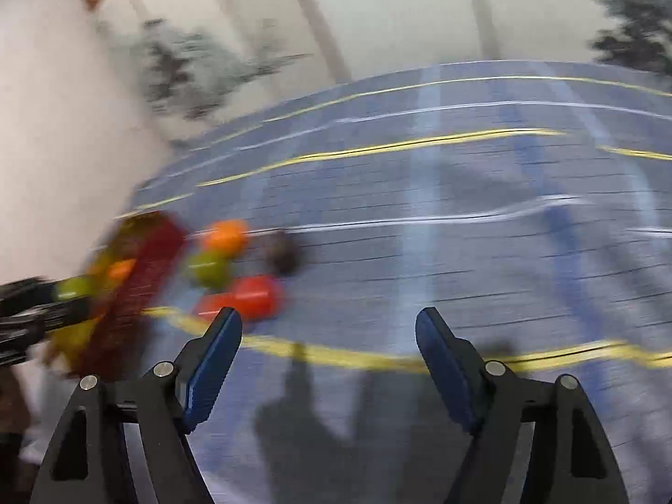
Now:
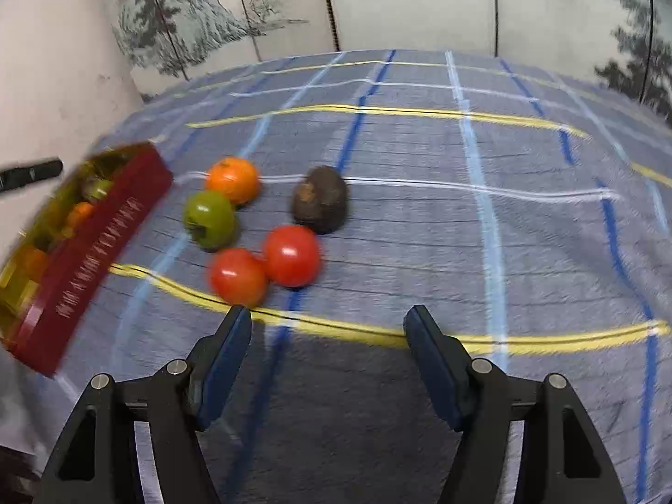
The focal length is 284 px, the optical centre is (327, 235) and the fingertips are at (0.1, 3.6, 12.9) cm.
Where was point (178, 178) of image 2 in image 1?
[187, 236]
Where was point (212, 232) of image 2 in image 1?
[209, 282]
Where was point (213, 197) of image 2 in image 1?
[209, 254]
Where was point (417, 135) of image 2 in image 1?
[381, 172]
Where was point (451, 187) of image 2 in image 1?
[399, 222]
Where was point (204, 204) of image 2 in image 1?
[203, 260]
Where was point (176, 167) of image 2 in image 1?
[188, 226]
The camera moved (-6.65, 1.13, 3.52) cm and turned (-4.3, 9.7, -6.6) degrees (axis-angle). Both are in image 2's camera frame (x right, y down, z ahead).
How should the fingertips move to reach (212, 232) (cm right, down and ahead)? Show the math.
Match in image 1: (209, 282)
Lens distortion: too large to triangulate
Estimated depth ≈ 16.4 cm
Right of the camera ≈ -7.0 cm
Down from the camera ≈ -0.2 cm
Offset = (right, down, depth) - fingertips = (-7.0, -0.2, 16.4) - (0.1, 3.6, 12.9) = (-7.1, -3.8, 3.5) cm
Between the fingers? no
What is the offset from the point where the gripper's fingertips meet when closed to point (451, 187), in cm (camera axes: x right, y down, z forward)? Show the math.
Match in image 1: (399, 222)
Lens distortion: too large to triangulate
Estimated depth ≈ 17.9 cm
Right of the camera ≈ 8.5 cm
Down from the camera ≈ -3.3 cm
Offset = (right, down, depth) - fingertips = (8.5, -3.3, 17.9) - (0.1, 3.6, 12.9) = (8.4, -6.9, 5.0) cm
Between the fingers? no
